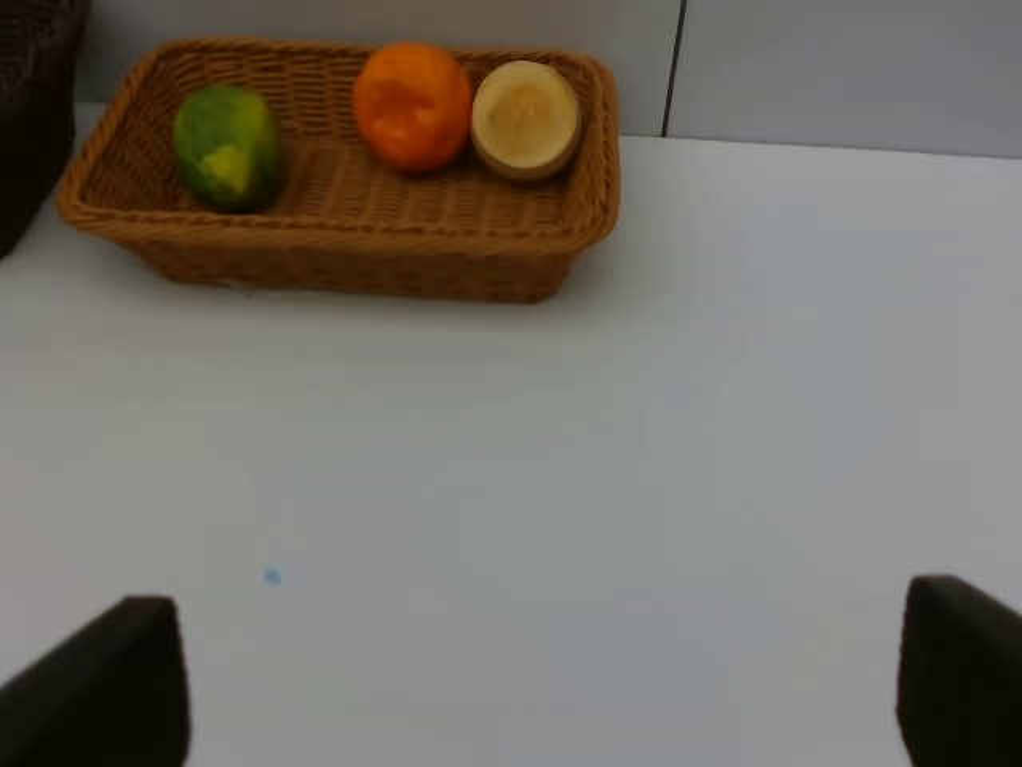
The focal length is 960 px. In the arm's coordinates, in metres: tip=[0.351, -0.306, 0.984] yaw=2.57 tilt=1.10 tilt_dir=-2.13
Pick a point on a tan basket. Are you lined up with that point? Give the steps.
Tan basket: pixel (459, 232)
Going straight down, the gripper lands: below the image
Error right in the image ≈ -0.034 m
Error up in the image ≈ 0.323 m
Image right, in the arm's axes = (cos(yaw), sin(yaw)) = (cos(2.57), sin(2.57)) = (-0.841, 0.541)
Image up, in the arm's axes = (-sin(yaw), cos(yaw)) = (-0.541, -0.841)
Move = error right × image right + error up × image up = -0.034 × (-0.841, 0.541) + 0.323 × (-0.541, -0.841) = (-0.146, -0.290) m
Target = tip + move = (0.351, -0.306) + (-0.146, -0.290) = (0.205, -0.596) m
Distance to move = √((-0.146)² + (-0.290)²) = 0.325 m
Lined up (within 0.02 m)? 0.325 ≥ 0.02, so no
